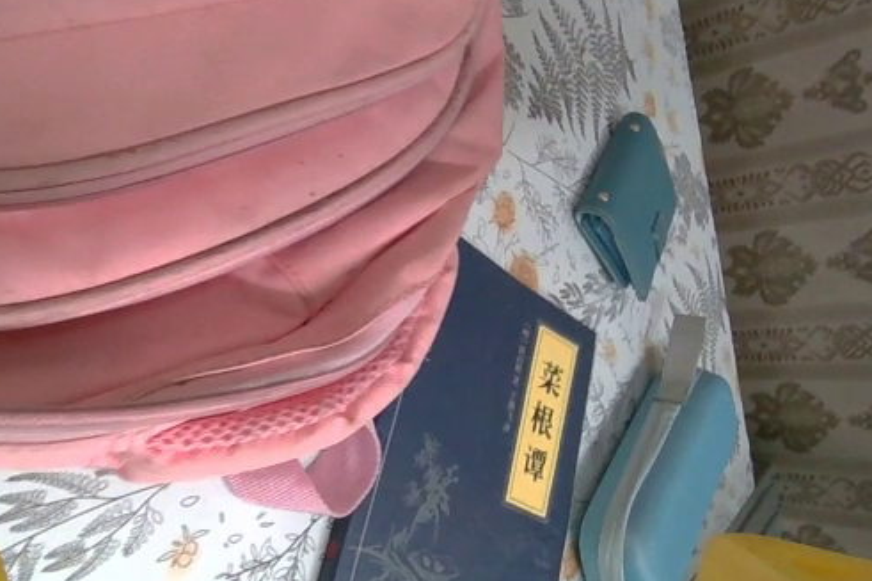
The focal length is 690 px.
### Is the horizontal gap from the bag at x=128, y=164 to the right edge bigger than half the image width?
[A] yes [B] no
[A] yes

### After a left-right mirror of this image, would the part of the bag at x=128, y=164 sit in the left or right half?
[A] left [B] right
[B] right

